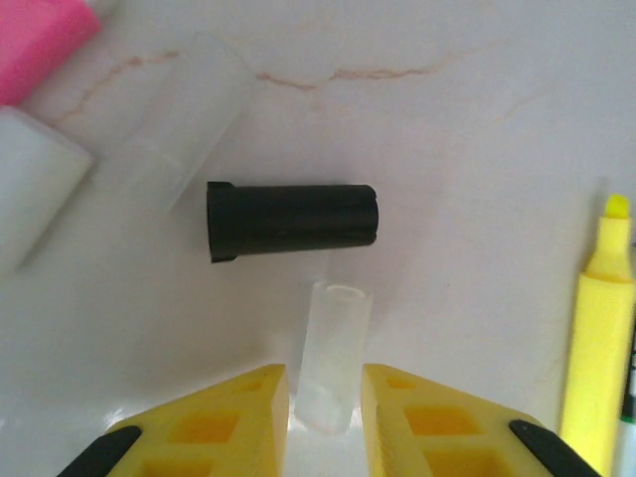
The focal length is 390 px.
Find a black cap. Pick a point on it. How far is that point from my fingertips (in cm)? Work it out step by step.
Where the fingertips would meet: at (325, 383), depth ≈ 9.4 cm
Black cap: at (252, 221), depth ≈ 8.1 cm
Forward = object depth − fingertip depth = 8.1 − 9.4 = -1.3 cm
Right of the fingertips ≈ -1.5 cm
Down from the fingertips ≈ -3.8 cm
Distance = √(forward² + right² + down²) = √((-1.3)² + (-1.5)² + (-3.8)²) = 4.3 cm
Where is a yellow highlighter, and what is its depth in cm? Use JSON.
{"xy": [599, 352], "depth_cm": 12.6}
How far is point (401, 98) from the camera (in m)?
0.099
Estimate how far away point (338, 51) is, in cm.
9.2
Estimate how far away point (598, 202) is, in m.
0.127
